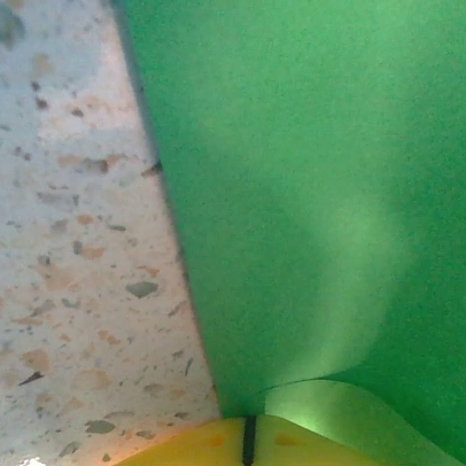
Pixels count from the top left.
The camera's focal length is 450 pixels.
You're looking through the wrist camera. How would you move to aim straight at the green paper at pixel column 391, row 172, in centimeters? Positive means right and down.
+2.2, -5.5
